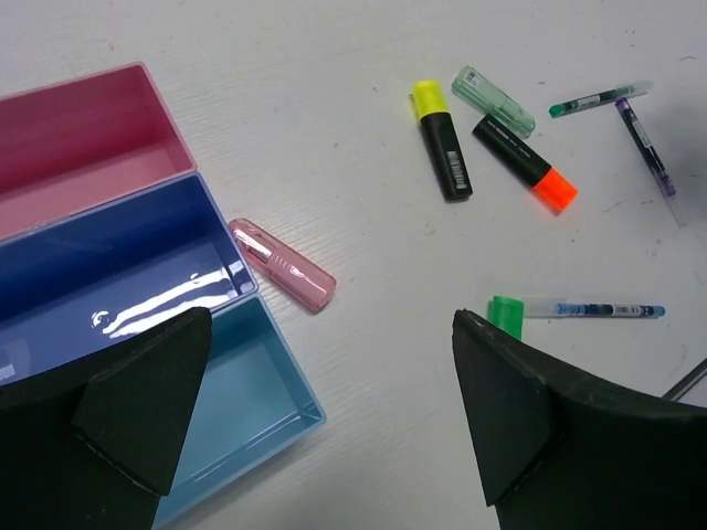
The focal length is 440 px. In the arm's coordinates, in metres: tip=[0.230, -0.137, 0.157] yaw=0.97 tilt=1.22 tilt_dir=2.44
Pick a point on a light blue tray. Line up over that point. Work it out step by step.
Light blue tray: at (260, 387)
Going straight down, the gripper lands at: (289, 352)
Offset right in the picture ≈ -0.010 m
Offset up in the picture ≈ -0.015 m
Picture right, in the arm's axes = (cos(yaw), sin(yaw)) = (cos(0.97), sin(0.97)) = (0.565, 0.825)
Picture up, in the arm's axes = (-sin(yaw), cos(yaw)) = (-0.825, 0.565)
Move = offset right × picture right + offset up × picture up = -0.010 × (0.565, 0.825) + (-0.015) × (-0.825, 0.565) = (0.007, -0.017) m
New position = tip + move = (0.230, -0.137) + (0.007, -0.017) = (0.237, -0.154) m
Distance to move = √(0.007² + (-0.017)²) = 0.018 m
Lined up to begin with (within 0.02 m)? 0.018 < 0.02, so yes
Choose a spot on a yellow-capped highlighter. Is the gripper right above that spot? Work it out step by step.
Yellow-capped highlighter: at (442, 138)
Going straight down, the gripper lands at: (289, 352)
Offset right in the picture ≈ 0.123 m
Offset up in the picture ≈ 0.183 m
Picture right, in the arm's axes = (cos(yaw), sin(yaw)) = (cos(0.97), sin(0.97)) = (0.565, 0.825)
Picture up, in the arm's axes = (-sin(yaw), cos(yaw)) = (-0.825, 0.565)
Move = offset right × picture right + offset up × picture up = 0.123 × (0.565, 0.825) + 0.183 × (-0.825, 0.565) = (-0.081, 0.205) m
New position = tip + move = (0.230, -0.137) + (-0.081, 0.205) = (0.149, 0.068) m
Distance to move = √((-0.081)² + 0.205²) = 0.220 m
Lined up (within 0.02 m)? 0.220 ≥ 0.02, so no
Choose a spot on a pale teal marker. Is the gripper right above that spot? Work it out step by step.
Pale teal marker: at (493, 101)
Going straight down, the gripper lands at: (289, 352)
Offset right in the picture ≈ 0.178 m
Offset up in the picture ≈ 0.234 m
Picture right, in the arm's axes = (cos(yaw), sin(yaw)) = (cos(0.97), sin(0.97)) = (0.565, 0.825)
Picture up, in the arm's axes = (-sin(yaw), cos(yaw)) = (-0.825, 0.565)
Move = offset right × picture right + offset up × picture up = 0.178 × (0.565, 0.825) + 0.234 × (-0.825, 0.565) = (-0.092, 0.279) m
New position = tip + move = (0.230, -0.137) + (-0.092, 0.279) = (0.138, 0.142) m
Distance to move = √((-0.092)² + 0.279²) = 0.294 m
Lined up (within 0.02 m)? 0.294 ≥ 0.02, so no
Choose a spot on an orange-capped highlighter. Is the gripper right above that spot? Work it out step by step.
Orange-capped highlighter: at (525, 162)
Going straight down, the gripper lands at: (289, 352)
Offset right in the picture ≈ 0.202 m
Offset up in the picture ≈ 0.175 m
Picture right, in the arm's axes = (cos(yaw), sin(yaw)) = (cos(0.97), sin(0.97)) = (0.565, 0.825)
Picture up, in the arm's axes = (-sin(yaw), cos(yaw)) = (-0.825, 0.565)
Move = offset right × picture right + offset up × picture up = 0.202 × (0.565, 0.825) + 0.175 × (-0.825, 0.565) = (-0.030, 0.266) m
New position = tip + move = (0.230, -0.137) + (-0.030, 0.266) = (0.200, 0.129) m
Distance to move = √((-0.030)² + 0.266²) = 0.268 m
Lined up (within 0.02 m)? 0.268 ≥ 0.02, so no
